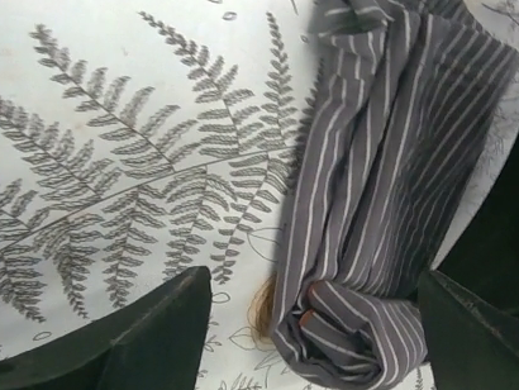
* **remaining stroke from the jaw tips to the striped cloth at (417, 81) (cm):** 8
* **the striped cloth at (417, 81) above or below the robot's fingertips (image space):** above
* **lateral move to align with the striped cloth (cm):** right by 4
